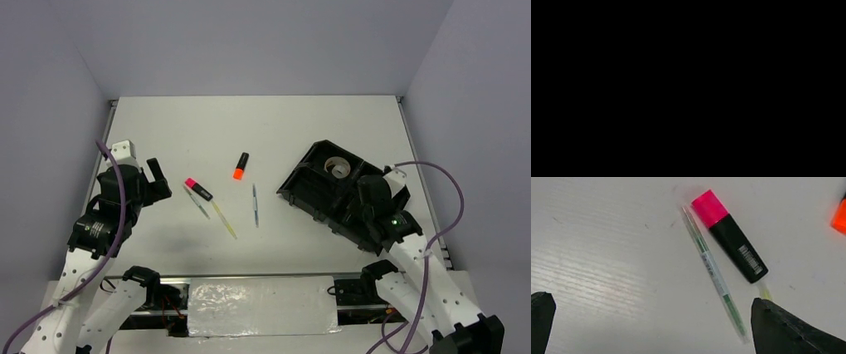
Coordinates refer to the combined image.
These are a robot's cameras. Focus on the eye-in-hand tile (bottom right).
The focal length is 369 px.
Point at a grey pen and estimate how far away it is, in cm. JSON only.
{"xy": [713, 273], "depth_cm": 37.2}
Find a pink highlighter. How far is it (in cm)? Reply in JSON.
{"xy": [729, 235], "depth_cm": 36.8}
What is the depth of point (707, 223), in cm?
37.2
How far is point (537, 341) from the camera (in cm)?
13.5
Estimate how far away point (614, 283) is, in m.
0.360
